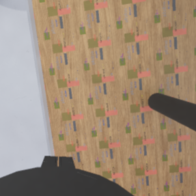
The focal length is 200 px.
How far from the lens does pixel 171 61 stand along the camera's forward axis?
3.530 ft

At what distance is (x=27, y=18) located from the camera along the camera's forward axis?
0.159 meters

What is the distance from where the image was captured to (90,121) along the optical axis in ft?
3.491

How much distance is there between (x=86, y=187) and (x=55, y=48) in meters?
0.984

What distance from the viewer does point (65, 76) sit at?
1004mm

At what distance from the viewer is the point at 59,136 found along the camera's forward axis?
1.051 m

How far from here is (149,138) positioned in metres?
1.127

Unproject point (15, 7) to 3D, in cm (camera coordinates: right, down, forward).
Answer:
(-7.0, -7.8, 15.6)

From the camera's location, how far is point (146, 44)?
1.042 m

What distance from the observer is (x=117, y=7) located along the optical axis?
99.1 centimetres

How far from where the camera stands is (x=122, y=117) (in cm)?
108.6

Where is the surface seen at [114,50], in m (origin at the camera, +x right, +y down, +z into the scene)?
(0.074, -0.236, 1.022)

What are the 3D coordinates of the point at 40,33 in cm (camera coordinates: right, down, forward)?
(-29.0, -32.8, 94.9)
